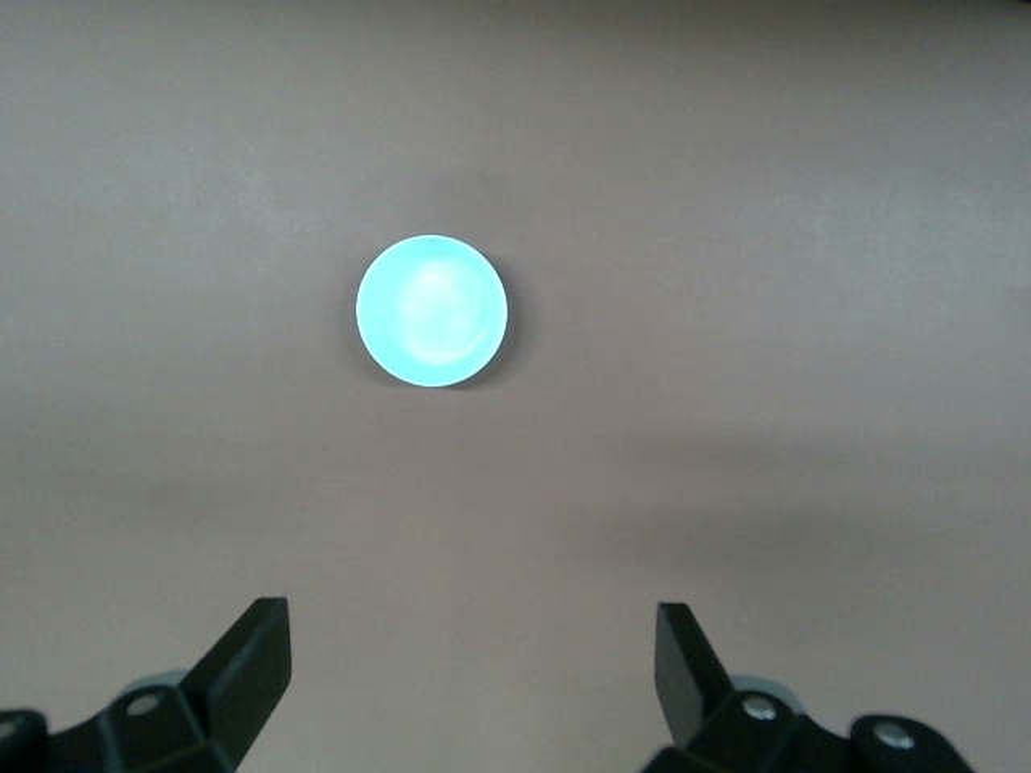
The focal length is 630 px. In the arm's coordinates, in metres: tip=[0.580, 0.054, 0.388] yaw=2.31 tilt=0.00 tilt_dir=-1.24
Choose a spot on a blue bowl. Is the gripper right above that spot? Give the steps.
Blue bowl: at (432, 311)
Going straight down, the gripper lands at: (505, 406)
Gap right in the picture ≈ -0.060 m
Gap up in the picture ≈ 0.084 m
Picture right, in the arm's axes = (cos(yaw), sin(yaw)) = (cos(2.31), sin(2.31)) = (-0.674, 0.739)
Picture up, in the arm's axes = (-sin(yaw), cos(yaw)) = (-0.739, -0.674)
Move = gap right * picture right + gap up * picture up = -0.060 * (-0.674, 0.739) + 0.084 * (-0.739, -0.674) = (-0.022, -0.101) m
Goal = tip + move = (0.580, 0.054) + (-0.022, -0.101) = (0.558, -0.047) m
Length of the move = sqrt((-0.022)^2 + (-0.101)^2) = 0.103 m
Lined up (within 0.02 m)? 0.103 >= 0.02, so no
